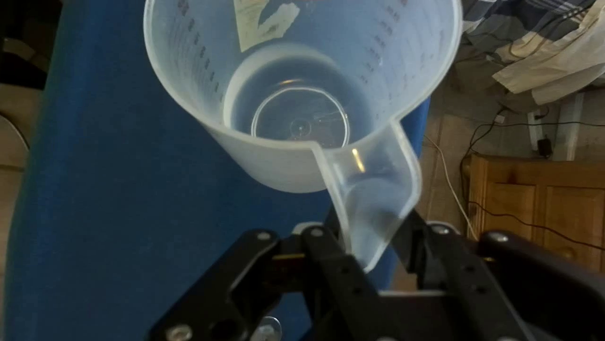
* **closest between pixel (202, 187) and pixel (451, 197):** pixel (202, 187)
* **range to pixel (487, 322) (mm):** 79
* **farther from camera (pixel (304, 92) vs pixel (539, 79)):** pixel (539, 79)
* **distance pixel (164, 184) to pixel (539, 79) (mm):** 1117
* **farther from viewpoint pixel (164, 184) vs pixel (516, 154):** pixel (516, 154)
